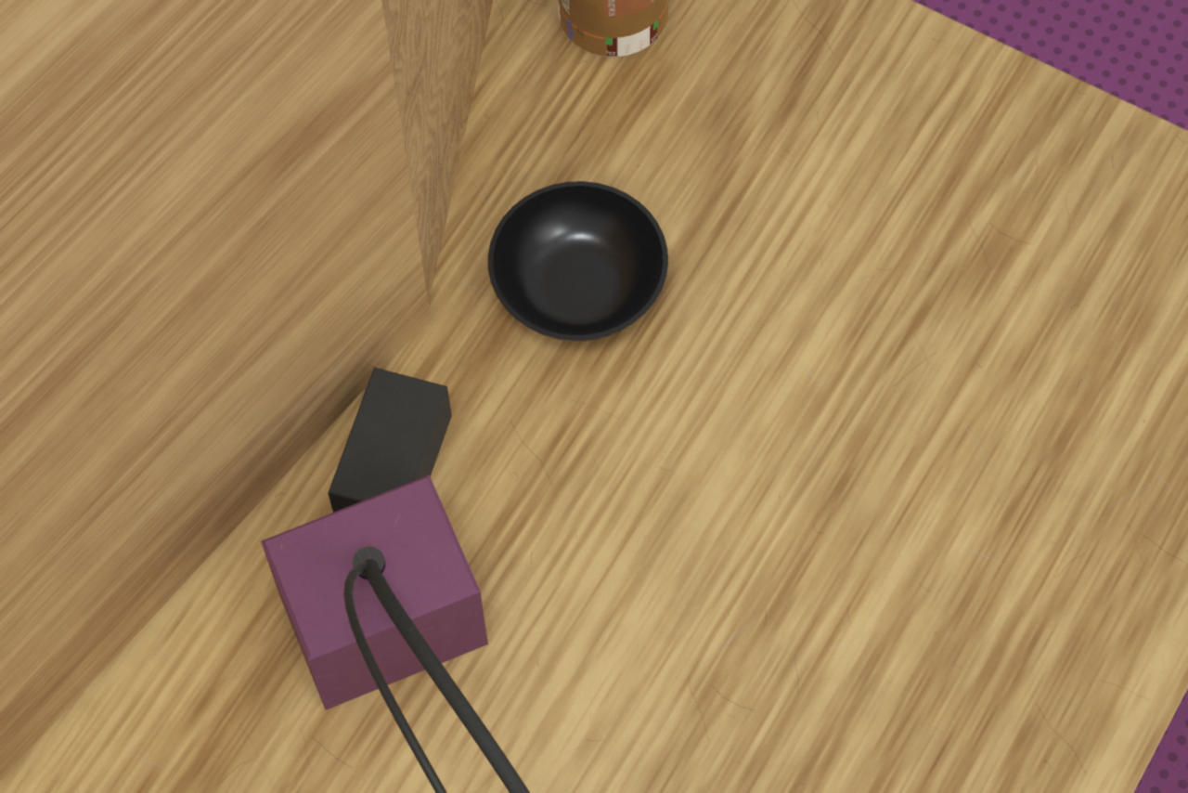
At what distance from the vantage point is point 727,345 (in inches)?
56.27

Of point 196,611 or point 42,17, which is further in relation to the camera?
point 196,611

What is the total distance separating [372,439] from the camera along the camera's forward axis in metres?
1.364

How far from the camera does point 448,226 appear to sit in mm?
1465

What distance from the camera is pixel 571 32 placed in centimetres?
150.4

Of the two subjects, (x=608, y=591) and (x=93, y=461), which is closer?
(x=93, y=461)

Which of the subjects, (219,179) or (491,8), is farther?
(491,8)

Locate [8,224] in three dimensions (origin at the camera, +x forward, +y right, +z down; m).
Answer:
(1.003, -0.230, -0.068)

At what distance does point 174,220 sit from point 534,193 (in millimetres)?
359

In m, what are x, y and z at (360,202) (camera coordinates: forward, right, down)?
(1.266, -0.116, -0.096)

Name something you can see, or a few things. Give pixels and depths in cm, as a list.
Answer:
- box (391,437): 136.4 cm

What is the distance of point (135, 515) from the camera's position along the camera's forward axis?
1.266 m

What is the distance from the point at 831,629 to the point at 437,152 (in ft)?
1.103

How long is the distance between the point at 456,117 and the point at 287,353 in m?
0.216

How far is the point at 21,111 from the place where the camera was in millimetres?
963

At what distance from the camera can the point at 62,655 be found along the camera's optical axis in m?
1.293

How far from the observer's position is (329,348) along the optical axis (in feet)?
4.406

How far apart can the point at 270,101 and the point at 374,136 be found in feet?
0.378
